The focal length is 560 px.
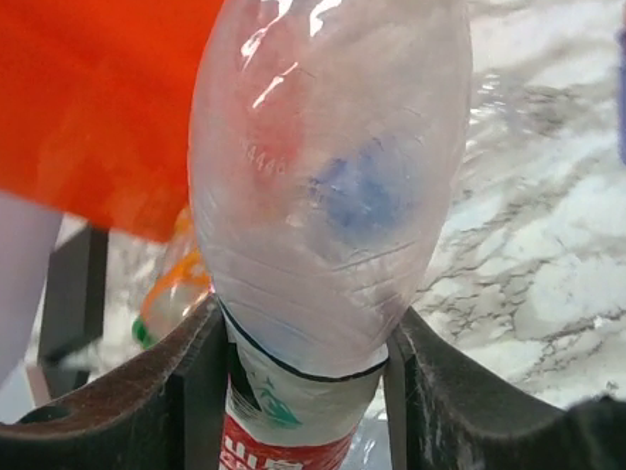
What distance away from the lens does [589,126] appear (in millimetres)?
368

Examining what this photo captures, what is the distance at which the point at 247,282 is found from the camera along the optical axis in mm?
114

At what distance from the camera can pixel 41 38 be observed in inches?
14.86

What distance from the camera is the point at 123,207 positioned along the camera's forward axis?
22.29 inches

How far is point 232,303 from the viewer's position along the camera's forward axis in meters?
0.12

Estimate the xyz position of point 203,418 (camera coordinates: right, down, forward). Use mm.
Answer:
(-20, 33, 102)

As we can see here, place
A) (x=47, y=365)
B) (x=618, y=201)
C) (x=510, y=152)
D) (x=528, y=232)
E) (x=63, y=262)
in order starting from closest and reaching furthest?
(x=618, y=201), (x=528, y=232), (x=510, y=152), (x=47, y=365), (x=63, y=262)

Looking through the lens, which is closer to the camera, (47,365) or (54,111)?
(54,111)

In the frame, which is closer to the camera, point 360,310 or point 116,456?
point 116,456

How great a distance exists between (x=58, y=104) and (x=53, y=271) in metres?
0.38

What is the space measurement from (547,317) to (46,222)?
0.77m

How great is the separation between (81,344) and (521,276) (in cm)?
51.7

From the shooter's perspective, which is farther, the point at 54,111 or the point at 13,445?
the point at 54,111

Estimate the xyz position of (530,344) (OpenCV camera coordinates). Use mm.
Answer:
(137, 69, 344)

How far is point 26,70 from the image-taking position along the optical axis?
1.303 feet

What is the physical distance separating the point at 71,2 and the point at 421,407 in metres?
0.38

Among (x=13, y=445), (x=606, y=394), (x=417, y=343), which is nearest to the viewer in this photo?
(x=13, y=445)

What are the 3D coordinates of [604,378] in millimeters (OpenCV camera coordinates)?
(167, 82, 310)

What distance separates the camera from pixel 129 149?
1.599 feet

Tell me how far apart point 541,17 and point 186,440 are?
44.0 centimetres

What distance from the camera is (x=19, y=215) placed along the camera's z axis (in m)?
0.84

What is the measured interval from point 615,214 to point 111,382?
0.33m

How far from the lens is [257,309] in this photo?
11.6cm
